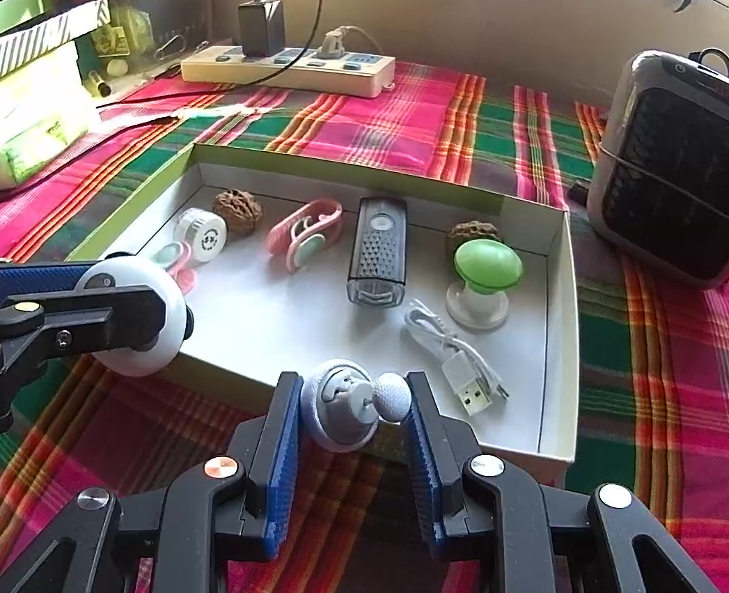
Give the 3D distance separating pixel (551, 493) and pixel (170, 492).
A) 7.4 centimeters B) 15.5 centimeters
Answer: A
Checking: how far is pixel (396, 419) from my camera right now?
A) 2.9 centimeters B) 10.1 centimeters C) 18.9 centimeters D) 5.4 centimeters
Answer: B
Which is further into the scene, pixel (668, 477) or pixel (123, 193)?
A) pixel (668, 477) B) pixel (123, 193)
Answer: B
So how far is pixel (439, 20) from pixel (396, 419)?
A) 56.0 centimeters B) 110.9 centimeters C) 219.8 centimeters D) 435.4 centimeters
Answer: A
closest to cam between pixel (677, 122) and pixel (551, 493)?
A) pixel (677, 122) B) pixel (551, 493)
Answer: B
Is pixel (439, 20) set back farther from the camera than pixel (170, 492)?
A) Yes B) No
Answer: A
